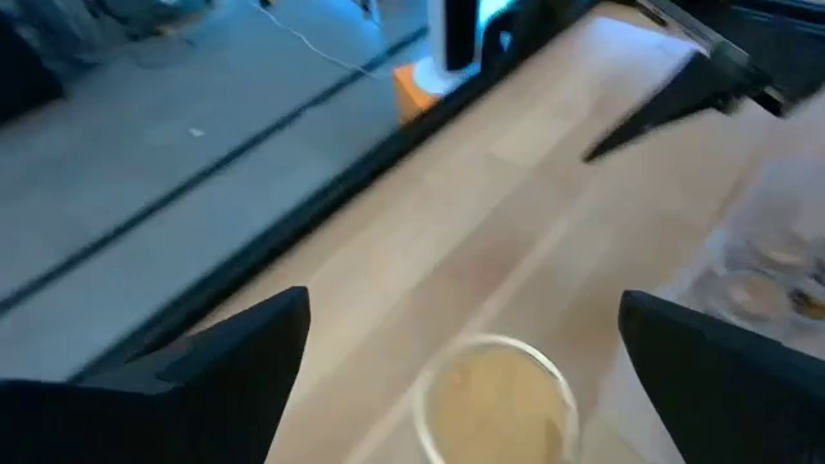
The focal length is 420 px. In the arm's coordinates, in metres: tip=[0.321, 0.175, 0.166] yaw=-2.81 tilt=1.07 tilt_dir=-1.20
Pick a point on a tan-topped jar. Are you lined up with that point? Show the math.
Tan-topped jar: at (496, 400)
Spot straight below the gripper: (456, 399)
Offset right in the picture ≈ 0.016 m
Offset up in the picture ≈ 0.000 m
Picture right, in the arm's axes = (cos(yaw), sin(yaw)) = (cos(-2.81), sin(-2.81)) = (-0.946, -0.326)
Picture up, in the arm's axes = (-sin(yaw), cos(yaw)) = (0.326, -0.946)
Move = offset right * picture right + offset up * picture up = 0.016 * (-0.946, -0.326) + 0.000 * (0.326, -0.946) = (-0.015, -0.005) m
New position = tip + move = (0.321, 0.175) + (-0.015, -0.005) = (0.306, 0.170) m
Distance to move = sqrt((-0.015)^2 + (-0.005)^2) = 0.016 m
Lined up (within 0.02 m)? 0.016 < 0.02, so yes
